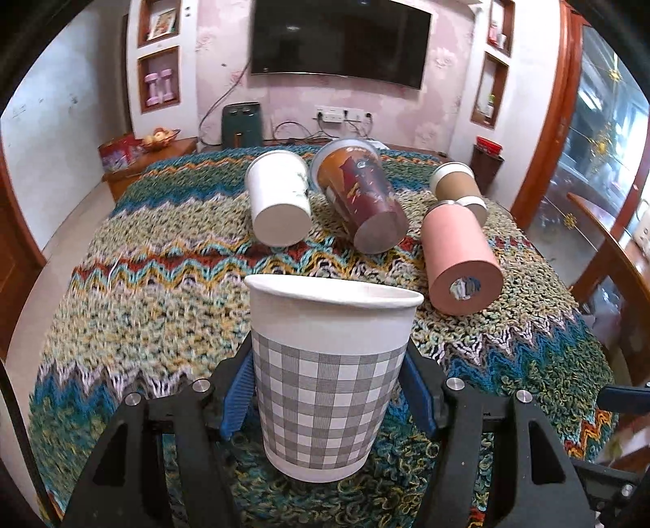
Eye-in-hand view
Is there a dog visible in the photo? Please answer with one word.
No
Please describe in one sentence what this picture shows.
A black gripper is positioned around a checked paper cup, with several other cups lying on a multicoloured knitted cloth in a living room with a wall-mounted television.
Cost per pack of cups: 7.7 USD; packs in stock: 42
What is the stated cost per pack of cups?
7.7 USD
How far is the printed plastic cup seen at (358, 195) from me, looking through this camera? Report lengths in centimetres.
21.3
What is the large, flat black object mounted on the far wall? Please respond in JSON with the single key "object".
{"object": "television"}
